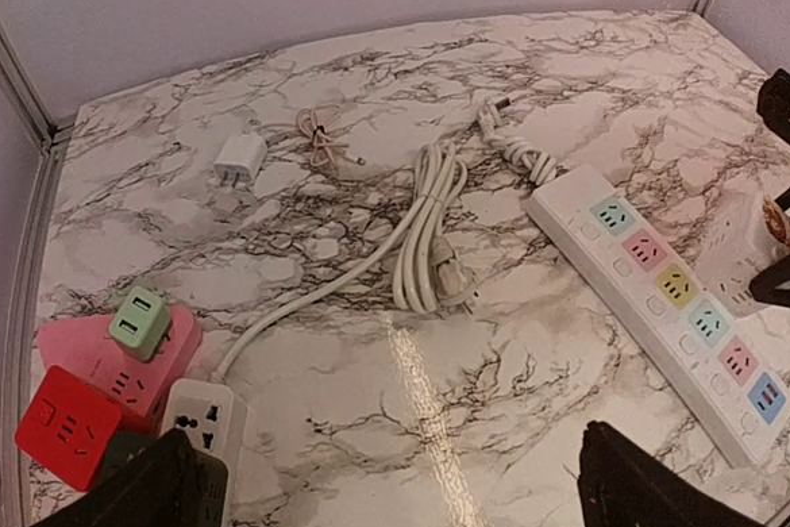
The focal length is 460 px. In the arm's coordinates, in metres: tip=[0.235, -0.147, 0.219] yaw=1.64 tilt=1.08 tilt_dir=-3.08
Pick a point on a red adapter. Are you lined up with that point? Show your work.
Red adapter: pixel (70, 420)
Where the gripper would land, going straight down: (389, 499)
Error right in the picture ≈ -0.183 m
Error up in the picture ≈ 0.020 m
Picture right, in the arm's axes = (cos(yaw), sin(yaw)) = (cos(1.64), sin(1.64)) = (-0.069, 0.998)
Picture up, in the arm's axes = (-sin(yaw), cos(yaw)) = (-0.998, -0.069)
Move = error right * picture right + error up * picture up = -0.183 * (-0.069, 0.998) + 0.020 * (-0.998, -0.069) = (-0.007, -0.184) m
Goal = tip + move = (0.235, -0.147) + (-0.007, -0.184) = (0.228, -0.331) m
Length of the move = sqrt((-0.007)^2 + (-0.184)^2) = 0.184 m
Lined up (within 0.02 m)? 0.184 >= 0.02, so no
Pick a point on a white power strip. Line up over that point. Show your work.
White power strip: pixel (743, 404)
Where the gripper would land, going straight down: (389, 499)
Error right in the picture ≈ 0.273 m
Error up in the picture ≈ 0.027 m
Picture right, in the arm's axes = (cos(yaw), sin(yaw)) = (cos(1.64), sin(1.64)) = (-0.069, 0.998)
Picture up, in the arm's axes = (-sin(yaw), cos(yaw)) = (-0.998, -0.069)
Move = error right * picture right + error up * picture up = 0.273 * (-0.069, 0.998) + 0.027 * (-0.998, -0.069) = (-0.046, 0.271) m
Goal = tip + move = (0.235, -0.147) + (-0.046, 0.271) = (0.189, 0.124) m
Length of the move = sqrt((-0.046)^2 + 0.271^2) = 0.275 m
Lined up before the move (within 0.02 m)? 0.275 >= 0.02, so no
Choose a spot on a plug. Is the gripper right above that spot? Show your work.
Plug: pixel (238, 161)
Where the gripper would land, going straight down: (389, 499)
Error right in the picture ≈ -0.139 m
Error up in the picture ≈ 0.284 m
Picture right, in the arm's axes = (cos(yaw), sin(yaw)) = (cos(1.64), sin(1.64)) = (-0.069, 0.998)
Picture up, in the arm's axes = (-sin(yaw), cos(yaw)) = (-0.998, -0.069)
Move = error right * picture right + error up * picture up = -0.139 * (-0.069, 0.998) + 0.284 * (-0.998, -0.069) = (-0.274, -0.158) m
Goal = tip + move = (0.235, -0.147) + (-0.274, -0.158) = (-0.039, -0.305) m
Length of the move = sqrt((-0.274)^2 + (-0.158)^2) = 0.316 m
Lined up (within 0.02 m)? 0.316 >= 0.02, so no
